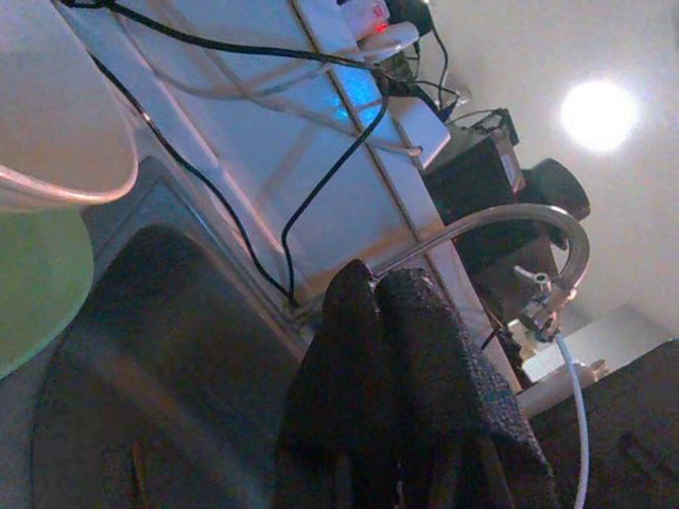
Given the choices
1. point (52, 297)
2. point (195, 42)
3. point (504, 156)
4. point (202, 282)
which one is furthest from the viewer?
point (504, 156)

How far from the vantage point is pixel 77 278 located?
0.681 ft

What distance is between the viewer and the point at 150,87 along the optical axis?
0.443m

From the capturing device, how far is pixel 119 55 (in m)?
0.422

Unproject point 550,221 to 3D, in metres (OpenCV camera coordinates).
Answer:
(0.234, -0.040, 0.481)

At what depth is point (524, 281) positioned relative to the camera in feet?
1.374

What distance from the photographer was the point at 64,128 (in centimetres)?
19.2

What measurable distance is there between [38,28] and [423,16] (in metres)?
0.424

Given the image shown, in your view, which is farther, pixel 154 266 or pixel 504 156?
pixel 504 156

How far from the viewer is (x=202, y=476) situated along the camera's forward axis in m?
0.515

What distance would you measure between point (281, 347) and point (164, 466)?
7.12 inches

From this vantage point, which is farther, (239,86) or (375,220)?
(375,220)

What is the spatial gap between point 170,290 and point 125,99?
0.645ft

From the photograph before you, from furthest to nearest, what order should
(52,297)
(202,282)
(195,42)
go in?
(202,282) > (195,42) > (52,297)

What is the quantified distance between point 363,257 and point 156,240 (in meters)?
0.300

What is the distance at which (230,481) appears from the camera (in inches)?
21.60

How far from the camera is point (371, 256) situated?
601 mm

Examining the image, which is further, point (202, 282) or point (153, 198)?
point (202, 282)

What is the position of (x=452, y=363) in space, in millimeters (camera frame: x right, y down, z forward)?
(16, 16, 63)

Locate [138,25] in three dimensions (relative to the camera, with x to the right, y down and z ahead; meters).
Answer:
(-0.208, -0.232, 0.423)

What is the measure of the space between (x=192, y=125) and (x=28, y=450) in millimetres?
390

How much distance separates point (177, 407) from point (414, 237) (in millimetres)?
370

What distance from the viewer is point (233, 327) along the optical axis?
19.28 inches
